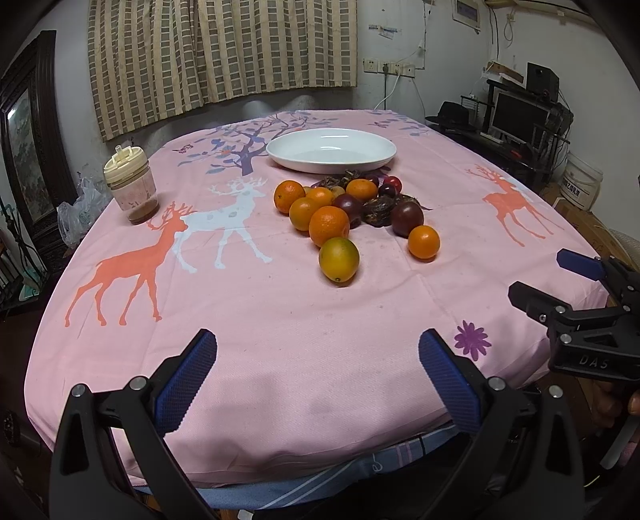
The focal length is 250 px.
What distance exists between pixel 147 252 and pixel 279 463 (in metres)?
0.299

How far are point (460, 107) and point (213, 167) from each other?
138.5 centimetres

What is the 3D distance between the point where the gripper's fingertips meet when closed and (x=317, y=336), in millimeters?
50

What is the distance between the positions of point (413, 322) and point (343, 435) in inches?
3.91

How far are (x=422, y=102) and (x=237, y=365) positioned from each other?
5.544 feet

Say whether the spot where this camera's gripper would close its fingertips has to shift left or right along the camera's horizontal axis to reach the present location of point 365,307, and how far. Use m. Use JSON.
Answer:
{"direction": "right", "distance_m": 0.040}

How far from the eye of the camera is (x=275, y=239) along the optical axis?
282 mm

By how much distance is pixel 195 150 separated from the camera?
23.03 inches

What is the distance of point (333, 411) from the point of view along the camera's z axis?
0.136 metres

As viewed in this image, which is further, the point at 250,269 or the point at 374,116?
the point at 374,116

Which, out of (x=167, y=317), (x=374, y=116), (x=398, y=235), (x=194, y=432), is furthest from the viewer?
(x=374, y=116)

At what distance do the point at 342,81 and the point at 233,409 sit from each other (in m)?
1.343

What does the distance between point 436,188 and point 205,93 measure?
113.5cm

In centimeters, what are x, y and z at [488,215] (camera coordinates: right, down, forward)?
(26.0, -7.3, 30.3)

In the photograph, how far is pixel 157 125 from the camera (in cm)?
97.4

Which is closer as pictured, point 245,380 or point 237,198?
point 245,380

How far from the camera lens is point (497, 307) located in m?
0.176

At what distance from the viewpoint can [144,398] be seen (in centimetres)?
5.7

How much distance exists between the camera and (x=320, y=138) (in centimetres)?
53.0

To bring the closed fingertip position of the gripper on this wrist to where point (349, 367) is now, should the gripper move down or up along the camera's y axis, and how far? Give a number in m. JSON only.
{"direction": "down", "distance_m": 0.036}

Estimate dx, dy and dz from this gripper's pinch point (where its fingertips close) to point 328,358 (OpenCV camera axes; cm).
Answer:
(0.8, 3.2, 3.2)

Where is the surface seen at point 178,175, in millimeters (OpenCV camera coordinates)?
(-305, -193, 458)

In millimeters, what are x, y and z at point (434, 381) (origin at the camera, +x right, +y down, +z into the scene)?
(50, 51, 88)

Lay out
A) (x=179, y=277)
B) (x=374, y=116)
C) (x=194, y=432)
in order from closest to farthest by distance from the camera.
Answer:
1. (x=194, y=432)
2. (x=179, y=277)
3. (x=374, y=116)

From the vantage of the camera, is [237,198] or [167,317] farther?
[237,198]

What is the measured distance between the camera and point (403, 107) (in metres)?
1.230

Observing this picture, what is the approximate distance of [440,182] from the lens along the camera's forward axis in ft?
1.254
